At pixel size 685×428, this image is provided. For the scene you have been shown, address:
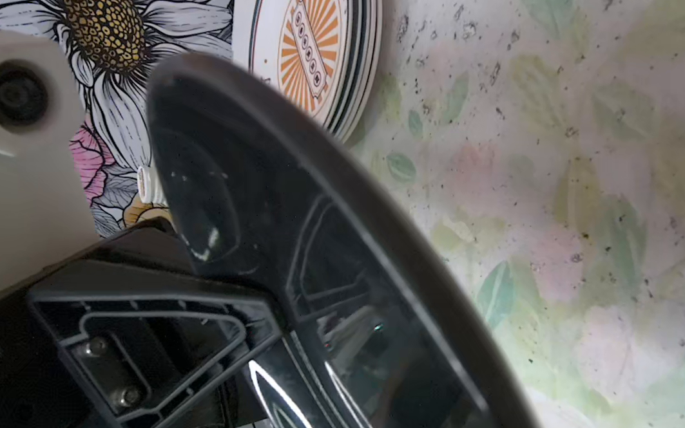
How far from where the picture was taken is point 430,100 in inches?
11.86

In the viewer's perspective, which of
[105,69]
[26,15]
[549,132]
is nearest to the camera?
[549,132]

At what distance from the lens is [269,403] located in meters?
0.178

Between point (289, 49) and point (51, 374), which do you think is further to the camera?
point (289, 49)

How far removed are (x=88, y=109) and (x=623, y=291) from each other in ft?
2.134

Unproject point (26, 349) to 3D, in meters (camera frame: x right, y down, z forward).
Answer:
(-0.099, 0.042, 0.165)

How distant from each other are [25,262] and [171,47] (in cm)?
54.3

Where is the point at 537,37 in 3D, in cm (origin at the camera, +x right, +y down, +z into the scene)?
(10.8, -9.1, 22.8)

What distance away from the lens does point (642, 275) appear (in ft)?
0.572

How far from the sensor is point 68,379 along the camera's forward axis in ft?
0.586

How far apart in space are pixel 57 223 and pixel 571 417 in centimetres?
24.3

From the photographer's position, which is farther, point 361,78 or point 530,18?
point 361,78

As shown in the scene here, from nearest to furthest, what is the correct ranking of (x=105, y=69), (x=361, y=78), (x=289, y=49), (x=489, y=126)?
(x=489, y=126) → (x=361, y=78) → (x=289, y=49) → (x=105, y=69)

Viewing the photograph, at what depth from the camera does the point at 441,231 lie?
0.949ft

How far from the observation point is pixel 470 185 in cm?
26.7

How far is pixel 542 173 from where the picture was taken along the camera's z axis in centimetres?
22.2

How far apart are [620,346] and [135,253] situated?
21.2 centimetres

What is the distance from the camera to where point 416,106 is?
31.3cm

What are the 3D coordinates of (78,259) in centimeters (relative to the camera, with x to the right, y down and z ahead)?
(-9.2, 1.7, 18.3)

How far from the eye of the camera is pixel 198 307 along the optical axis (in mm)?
155

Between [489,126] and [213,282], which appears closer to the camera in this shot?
[213,282]

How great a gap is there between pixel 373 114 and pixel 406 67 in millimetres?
49

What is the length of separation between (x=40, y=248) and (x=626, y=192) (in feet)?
0.791
